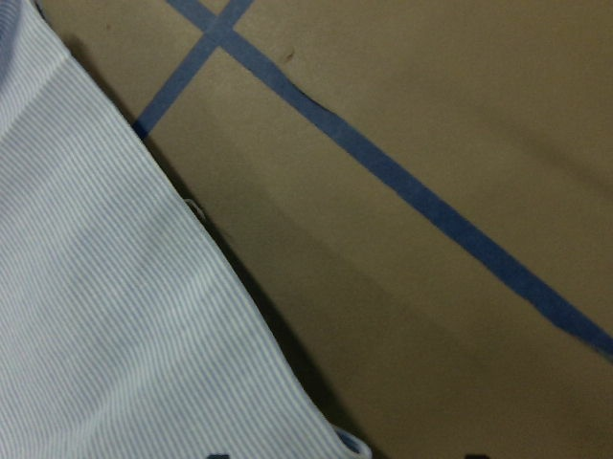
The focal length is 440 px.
The image puts point (355, 19) at a depth of 19.6 cm.
The estimated depth of point (159, 278) from the camera is 19.9 cm.
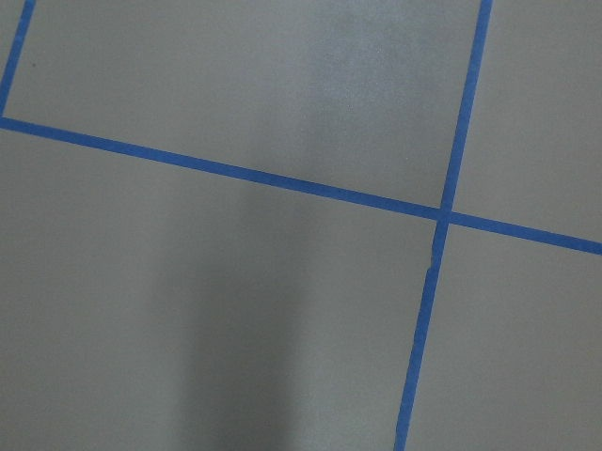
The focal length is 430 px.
The image puts point (539, 233) at a depth of 36.4 cm.
The estimated depth of point (142, 154) from the camera is 37.6 cm.
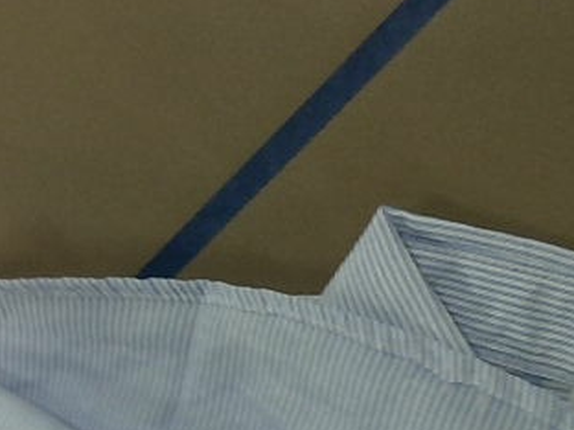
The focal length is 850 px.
The image puts point (21, 397) at a depth of 29.3 cm.
The estimated depth of point (223, 294) from the camera is 27.1 cm.
